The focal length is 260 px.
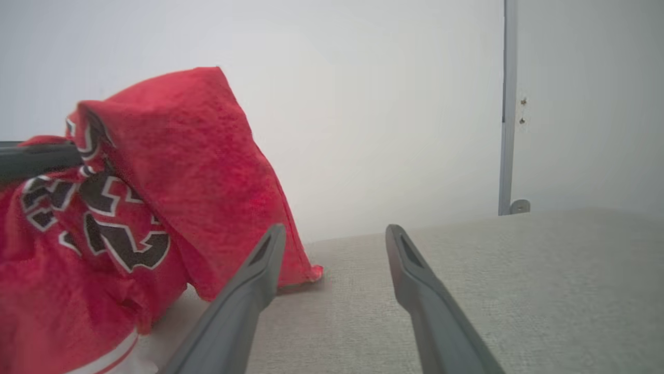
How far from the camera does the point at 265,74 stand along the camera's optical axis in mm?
476

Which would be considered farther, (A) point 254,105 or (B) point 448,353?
(A) point 254,105

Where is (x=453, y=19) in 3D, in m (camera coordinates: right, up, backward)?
(0.200, 0.311, -0.419)

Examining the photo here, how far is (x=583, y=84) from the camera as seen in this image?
47.5 cm

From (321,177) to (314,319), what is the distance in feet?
1.100

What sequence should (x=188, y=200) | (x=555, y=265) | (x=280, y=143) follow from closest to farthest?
1. (x=188, y=200)
2. (x=555, y=265)
3. (x=280, y=143)

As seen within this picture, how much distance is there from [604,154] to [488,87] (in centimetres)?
32.0

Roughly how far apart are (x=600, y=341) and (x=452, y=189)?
1.234 feet

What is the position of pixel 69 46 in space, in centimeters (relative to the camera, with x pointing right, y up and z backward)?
(-52.7, 31.9, -47.7)

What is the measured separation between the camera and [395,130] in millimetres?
492

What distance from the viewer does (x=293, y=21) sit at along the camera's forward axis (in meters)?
0.442

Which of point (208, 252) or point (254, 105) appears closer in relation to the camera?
point (208, 252)

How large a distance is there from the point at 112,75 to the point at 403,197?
64.0 centimetres

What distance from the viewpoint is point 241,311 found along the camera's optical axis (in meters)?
0.070

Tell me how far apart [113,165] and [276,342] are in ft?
0.657

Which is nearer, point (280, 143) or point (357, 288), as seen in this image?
point (357, 288)

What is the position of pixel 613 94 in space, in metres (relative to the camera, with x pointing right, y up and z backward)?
(0.553, 0.221, -0.474)

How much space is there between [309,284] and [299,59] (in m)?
0.393

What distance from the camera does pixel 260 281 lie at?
81 millimetres

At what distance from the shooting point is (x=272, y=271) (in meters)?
0.088

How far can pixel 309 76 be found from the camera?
47.0cm

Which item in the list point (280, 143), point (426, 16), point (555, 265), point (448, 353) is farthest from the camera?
point (280, 143)

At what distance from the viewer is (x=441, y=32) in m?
0.427
